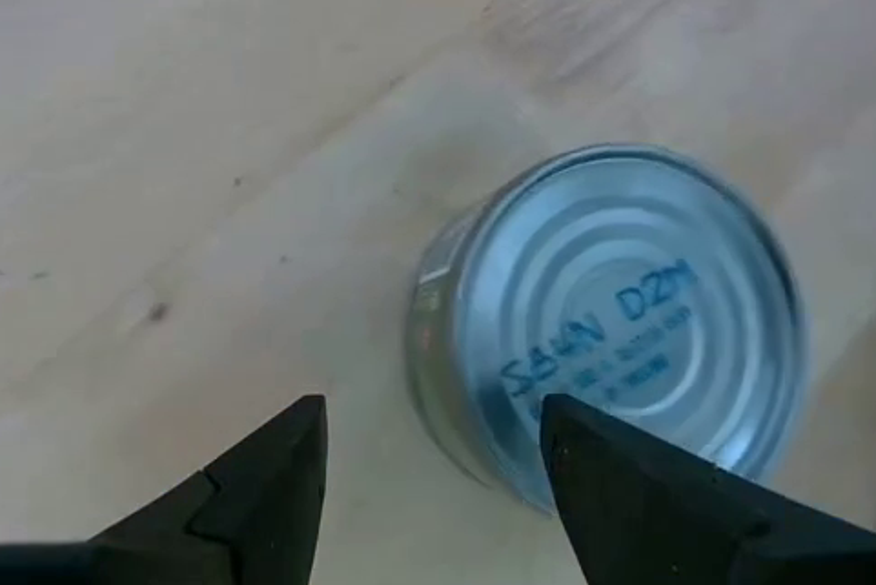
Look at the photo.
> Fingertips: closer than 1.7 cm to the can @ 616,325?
no
